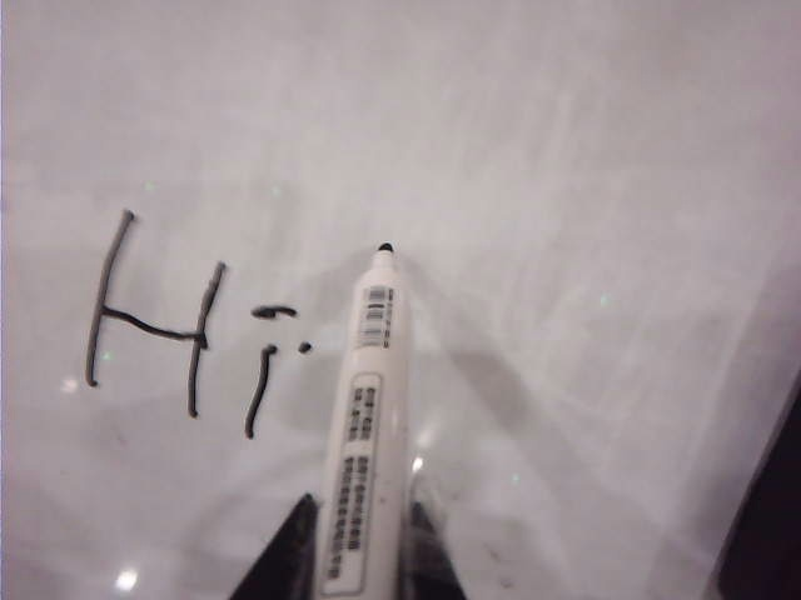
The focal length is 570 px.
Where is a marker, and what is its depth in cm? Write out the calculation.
Position in the image: (364, 426)
Edges: (331, 421), (407, 430)
Size in the image = √((407 − 331)² + (430 − 421)²) = 77 px
Actual size ≈ 1.5 cm
Depth = focal length × actual size / size in the image = 570 × 1.5 / 77 = 11.1 cm
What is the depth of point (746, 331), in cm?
18.0
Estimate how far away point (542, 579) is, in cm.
22.1
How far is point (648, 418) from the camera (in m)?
0.194
